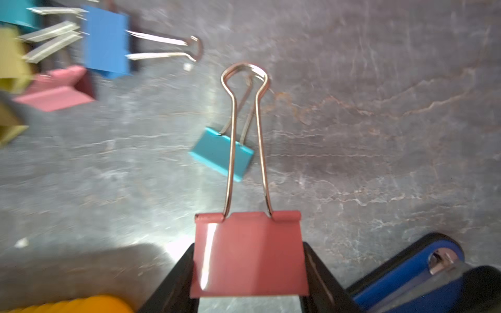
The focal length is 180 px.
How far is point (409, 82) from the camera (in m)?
0.170
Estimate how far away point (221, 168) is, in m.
0.160
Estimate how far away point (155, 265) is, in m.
0.181
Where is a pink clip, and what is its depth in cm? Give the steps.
Location: (61, 89)
Edge pixels: (48, 72), (57, 109)
Size in the image = √((57 - 48)² + (109 - 72)²) = 38 px
True size ≈ 3.6 cm
Distance = focal length · true size / size in the image = 180 · 3.6 / 38 = 17.1 cm
